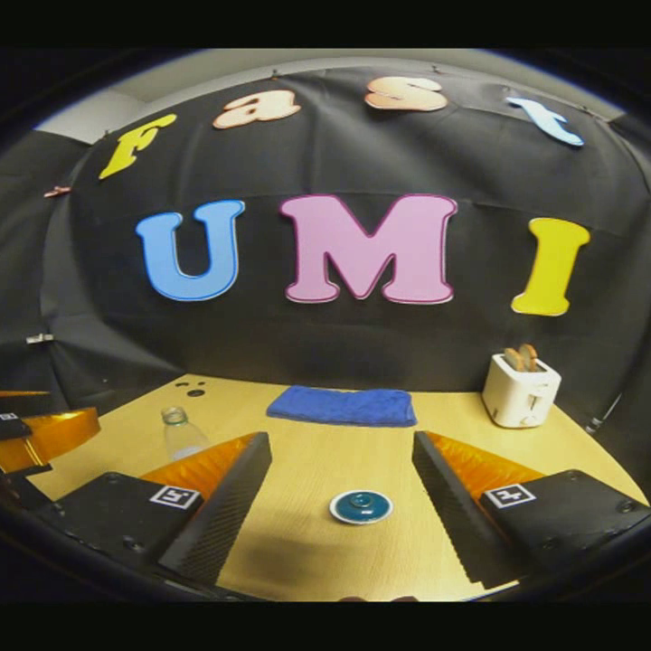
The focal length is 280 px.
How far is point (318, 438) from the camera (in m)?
0.57
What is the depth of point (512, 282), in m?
0.53
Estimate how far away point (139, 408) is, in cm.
60.4
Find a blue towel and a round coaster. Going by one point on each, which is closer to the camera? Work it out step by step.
Blue towel: pixel (378, 408), depth: about 67.8 cm
Round coaster: pixel (362, 507), depth: about 34.6 cm
Comparison: 34.6 < 67.8
Closer: round coaster
